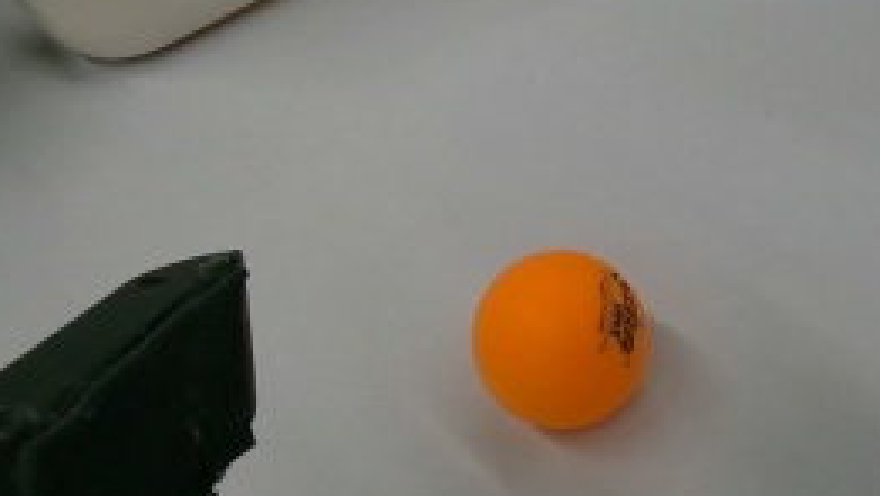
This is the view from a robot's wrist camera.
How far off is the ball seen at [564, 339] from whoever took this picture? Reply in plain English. Looking through the camera, the ball seen at [564, 339] is about 15.1 centimeters away.
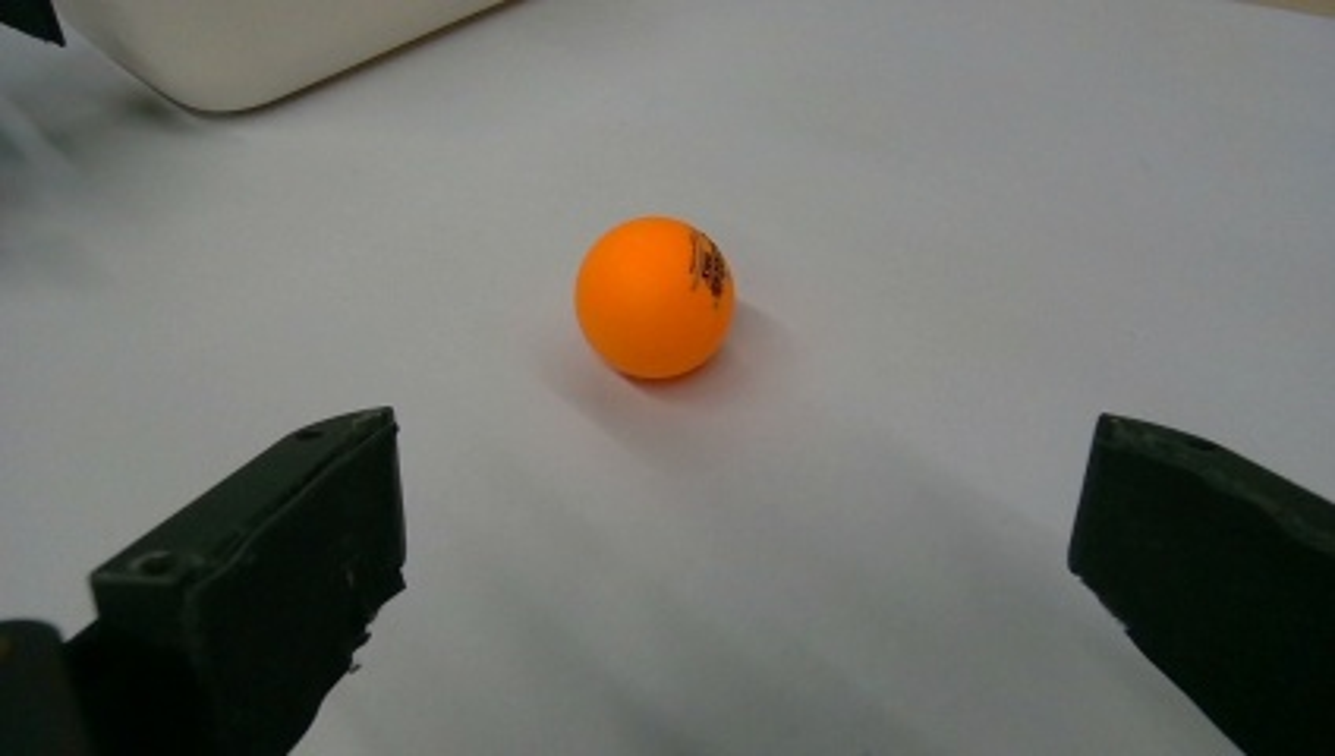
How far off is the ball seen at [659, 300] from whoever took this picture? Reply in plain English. Looking through the camera, the ball seen at [659, 300] is about 15.6 centimeters away.
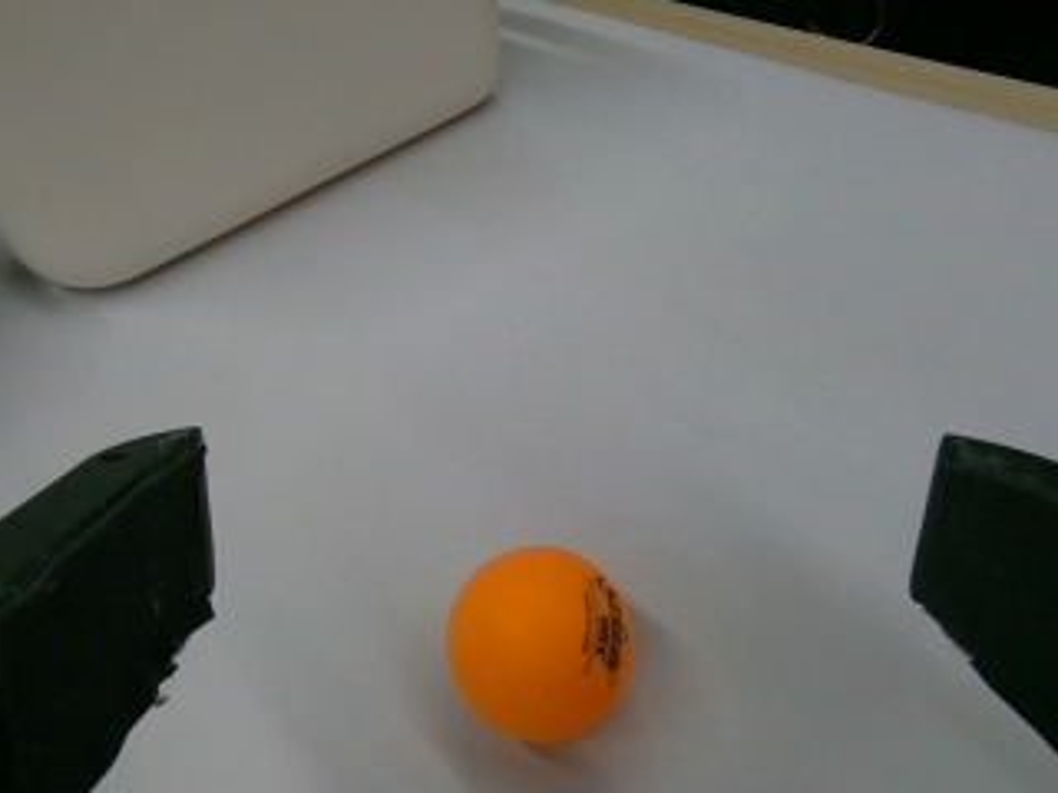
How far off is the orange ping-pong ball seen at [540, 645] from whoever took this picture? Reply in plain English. Looking through the camera, the orange ping-pong ball seen at [540, 645] is about 13.8 centimeters away.
